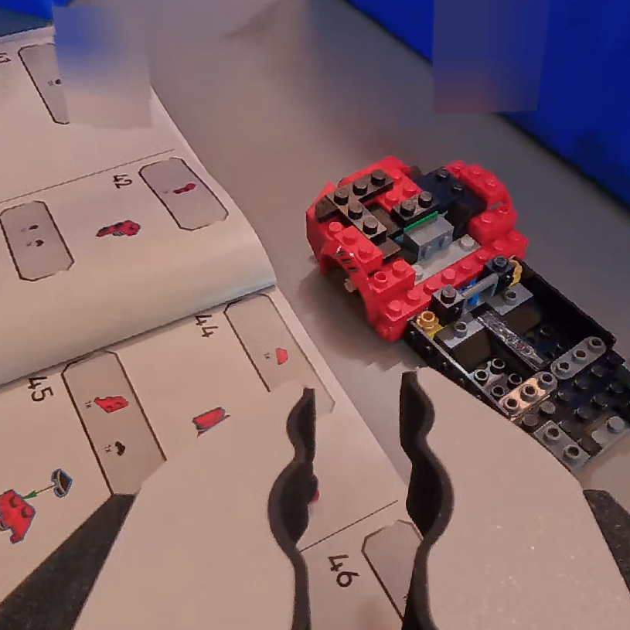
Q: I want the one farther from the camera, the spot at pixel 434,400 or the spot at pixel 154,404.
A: spot at pixel 154,404
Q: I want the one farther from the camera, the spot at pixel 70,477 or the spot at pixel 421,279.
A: spot at pixel 421,279
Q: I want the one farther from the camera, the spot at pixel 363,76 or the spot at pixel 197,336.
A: spot at pixel 363,76
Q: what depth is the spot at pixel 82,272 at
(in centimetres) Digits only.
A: 21.4
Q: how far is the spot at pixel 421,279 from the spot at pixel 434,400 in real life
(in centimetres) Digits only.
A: 10.8
